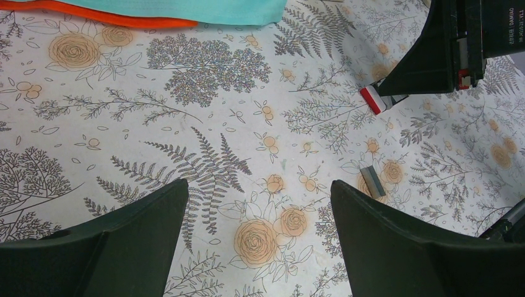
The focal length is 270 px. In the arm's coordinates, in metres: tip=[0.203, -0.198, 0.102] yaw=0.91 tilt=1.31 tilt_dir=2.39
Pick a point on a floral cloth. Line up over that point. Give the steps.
Floral cloth: at (223, 106)
Going straight down, the gripper lands at: (225, 214)
Error right in the image ~ -0.010 m
Error up in the image ~ 0.107 m
Image right, in the arm's axes = (cos(yaw), sin(yaw)) = (cos(0.91), sin(0.91)) = (0.614, 0.790)
Image up, in the arm's axes = (-sin(yaw), cos(yaw)) = (-0.790, 0.614)
Move = error right * image right + error up * image up = -0.010 * (0.614, 0.790) + 0.107 * (-0.790, 0.614) = (-0.091, 0.058) m
New position = tip + move = (0.203, -0.198) + (-0.091, 0.058) = (0.112, -0.140) m
Length of the move = sqrt((-0.091)**2 + 0.058**2) = 0.108 m
Lined up before the move (within 0.02 m)? 0.108 >= 0.02, so no
